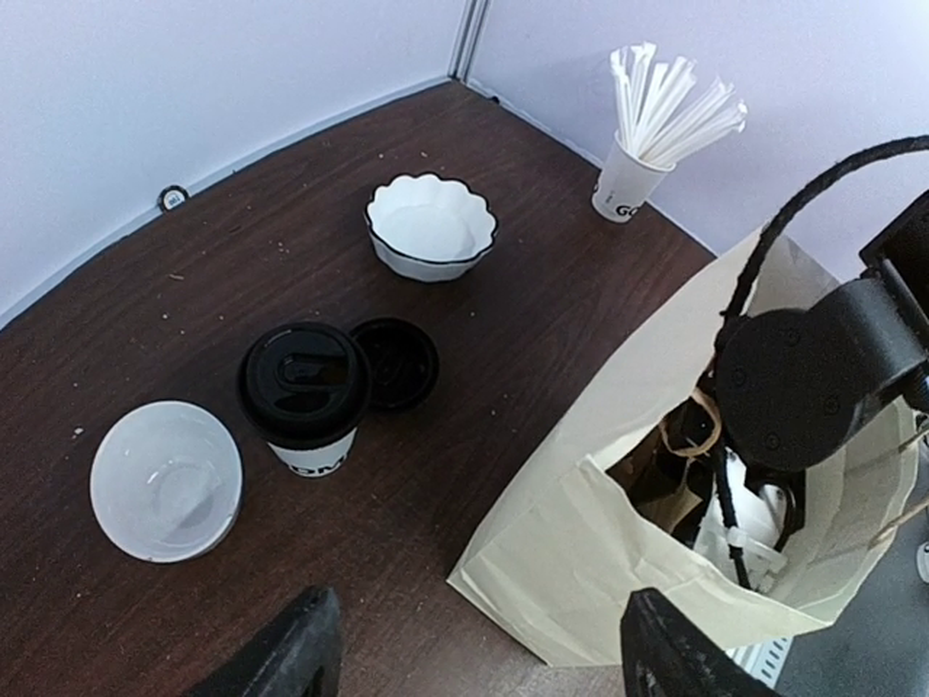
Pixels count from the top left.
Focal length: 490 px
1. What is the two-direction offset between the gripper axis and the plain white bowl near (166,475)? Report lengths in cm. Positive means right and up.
-24.4, -12.4
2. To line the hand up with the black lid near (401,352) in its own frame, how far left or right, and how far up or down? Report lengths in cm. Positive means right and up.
-7.4, -8.6
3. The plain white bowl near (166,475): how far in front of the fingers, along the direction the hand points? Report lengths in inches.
7.5
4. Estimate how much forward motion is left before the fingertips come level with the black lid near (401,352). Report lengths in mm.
343
